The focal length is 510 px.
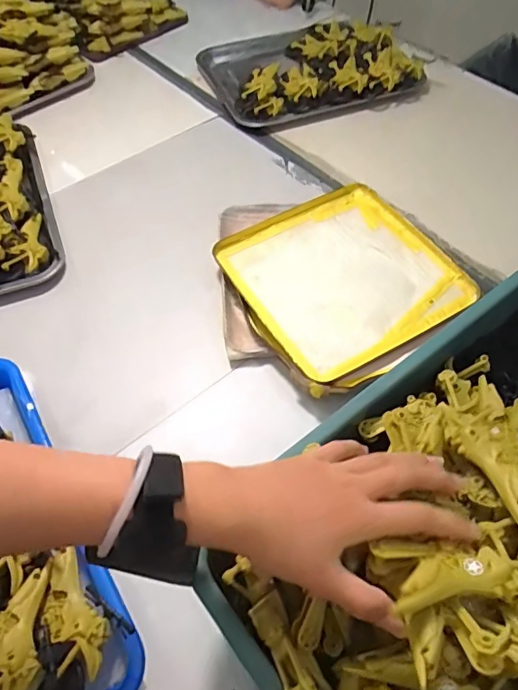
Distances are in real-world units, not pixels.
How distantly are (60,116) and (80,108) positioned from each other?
0.125ft

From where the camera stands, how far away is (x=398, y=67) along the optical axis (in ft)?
2.70

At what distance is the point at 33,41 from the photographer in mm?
783

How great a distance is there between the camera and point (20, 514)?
259mm

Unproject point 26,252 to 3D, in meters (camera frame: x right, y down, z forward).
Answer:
(-0.287, -0.115, 0.628)

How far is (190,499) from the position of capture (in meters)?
0.28

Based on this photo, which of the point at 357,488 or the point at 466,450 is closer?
the point at 357,488

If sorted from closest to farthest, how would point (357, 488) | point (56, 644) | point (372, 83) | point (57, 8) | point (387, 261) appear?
point (357, 488) → point (56, 644) → point (387, 261) → point (372, 83) → point (57, 8)

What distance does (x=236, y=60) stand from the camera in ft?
3.00

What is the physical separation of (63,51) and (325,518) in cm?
87.0

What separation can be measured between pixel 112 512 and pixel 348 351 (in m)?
0.34

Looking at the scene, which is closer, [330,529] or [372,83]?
[330,529]

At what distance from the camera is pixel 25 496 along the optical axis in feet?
0.85

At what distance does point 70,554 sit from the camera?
15.79 inches

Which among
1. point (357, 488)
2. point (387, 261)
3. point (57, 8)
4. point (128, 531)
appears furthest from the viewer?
point (57, 8)

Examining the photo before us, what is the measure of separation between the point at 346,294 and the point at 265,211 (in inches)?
6.76

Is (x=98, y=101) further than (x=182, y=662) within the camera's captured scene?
Yes

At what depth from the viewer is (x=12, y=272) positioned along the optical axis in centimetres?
61.5

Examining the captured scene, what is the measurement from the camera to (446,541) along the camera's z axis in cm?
31.6

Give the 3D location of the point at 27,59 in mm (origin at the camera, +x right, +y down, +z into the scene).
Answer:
(-358, -442, 786)

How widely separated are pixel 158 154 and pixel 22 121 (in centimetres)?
24.1

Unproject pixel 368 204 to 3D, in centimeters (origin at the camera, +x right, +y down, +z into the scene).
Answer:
(14.5, -18.7, 67.3)

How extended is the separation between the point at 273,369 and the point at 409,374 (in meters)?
0.16
